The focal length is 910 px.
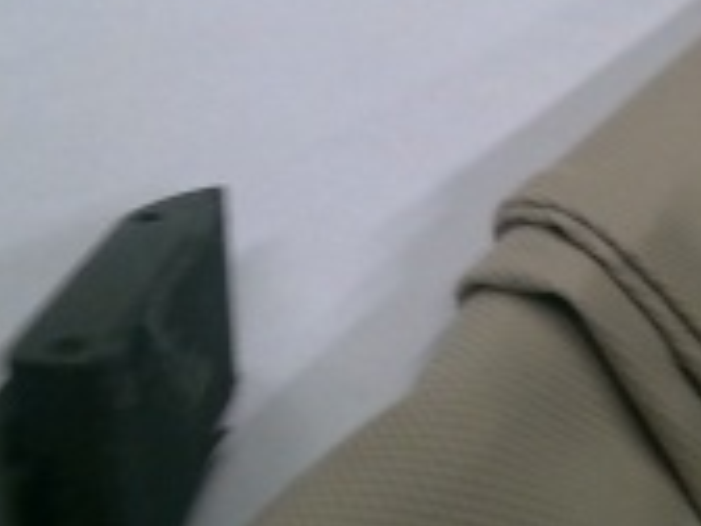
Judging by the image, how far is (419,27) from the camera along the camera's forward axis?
159 mm

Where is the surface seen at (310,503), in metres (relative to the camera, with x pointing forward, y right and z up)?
(0.091, -0.004, -0.024)

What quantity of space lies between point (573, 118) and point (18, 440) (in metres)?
0.115

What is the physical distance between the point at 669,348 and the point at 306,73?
7.4 cm

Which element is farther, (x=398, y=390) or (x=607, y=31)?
(x=607, y=31)

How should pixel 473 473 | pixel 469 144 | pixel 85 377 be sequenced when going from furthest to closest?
pixel 469 144
pixel 473 473
pixel 85 377

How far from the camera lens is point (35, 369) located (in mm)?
69

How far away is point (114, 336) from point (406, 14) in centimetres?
10.5

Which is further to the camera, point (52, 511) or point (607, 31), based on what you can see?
point (607, 31)

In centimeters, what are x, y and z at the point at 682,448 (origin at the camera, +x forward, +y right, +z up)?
(10.9, 4.1, -2.3)

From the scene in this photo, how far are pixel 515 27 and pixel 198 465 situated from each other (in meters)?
0.107

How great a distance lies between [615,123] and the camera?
0.470ft

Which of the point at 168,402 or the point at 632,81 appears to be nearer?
the point at 168,402

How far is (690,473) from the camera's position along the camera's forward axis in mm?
109

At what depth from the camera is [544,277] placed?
115 mm

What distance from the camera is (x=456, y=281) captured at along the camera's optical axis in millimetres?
127

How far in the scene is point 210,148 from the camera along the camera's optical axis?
142 mm

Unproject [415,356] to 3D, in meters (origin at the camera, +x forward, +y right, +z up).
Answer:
(0.119, 0.009, -0.012)

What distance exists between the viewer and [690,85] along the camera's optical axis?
15.7 cm

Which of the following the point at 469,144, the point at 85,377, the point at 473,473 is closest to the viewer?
the point at 85,377

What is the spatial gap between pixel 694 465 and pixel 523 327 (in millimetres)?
27

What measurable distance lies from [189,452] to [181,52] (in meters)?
0.082

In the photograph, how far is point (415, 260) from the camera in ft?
0.438
